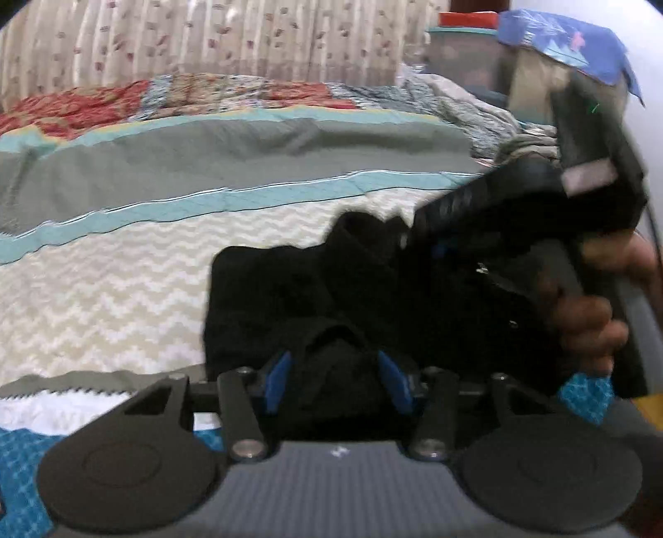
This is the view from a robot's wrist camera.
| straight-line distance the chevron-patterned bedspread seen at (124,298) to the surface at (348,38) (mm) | 1509 |
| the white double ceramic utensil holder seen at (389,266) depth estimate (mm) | Not found. |
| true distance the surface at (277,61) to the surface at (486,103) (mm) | 913 |
